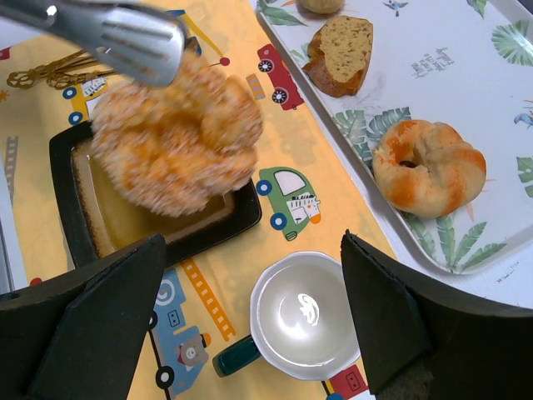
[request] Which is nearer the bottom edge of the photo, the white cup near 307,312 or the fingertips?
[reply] The white cup near 307,312
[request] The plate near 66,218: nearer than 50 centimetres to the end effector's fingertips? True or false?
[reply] True
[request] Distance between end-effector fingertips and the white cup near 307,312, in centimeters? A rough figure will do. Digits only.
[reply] 19
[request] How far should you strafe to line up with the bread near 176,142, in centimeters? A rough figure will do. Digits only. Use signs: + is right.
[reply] -6
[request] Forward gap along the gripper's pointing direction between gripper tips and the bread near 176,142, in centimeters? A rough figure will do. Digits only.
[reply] 11
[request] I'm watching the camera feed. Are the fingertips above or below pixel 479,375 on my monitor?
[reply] Above
